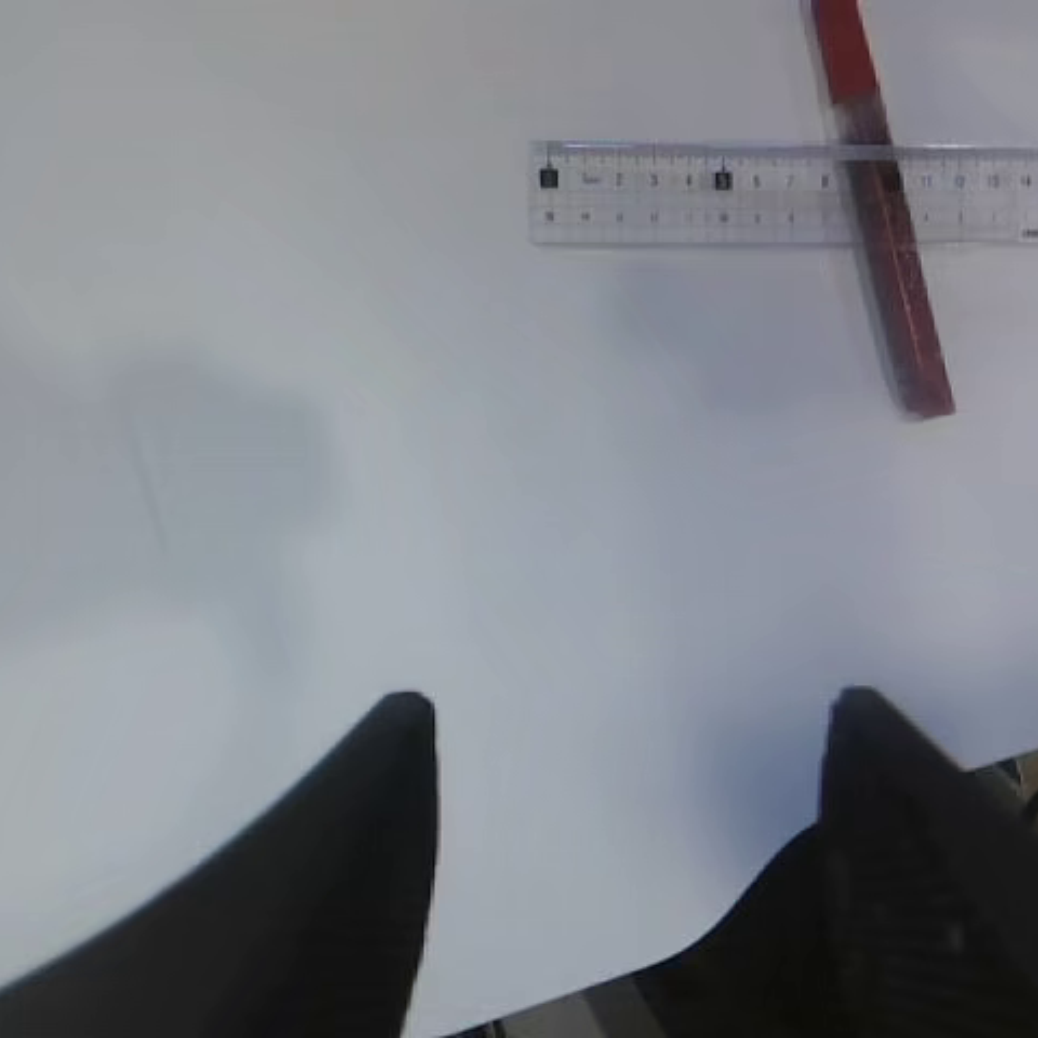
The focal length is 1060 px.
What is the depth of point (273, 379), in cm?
29.1
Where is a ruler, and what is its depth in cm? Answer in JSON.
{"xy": [634, 195], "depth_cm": 31.1}
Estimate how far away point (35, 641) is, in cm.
27.7
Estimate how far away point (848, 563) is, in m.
0.325
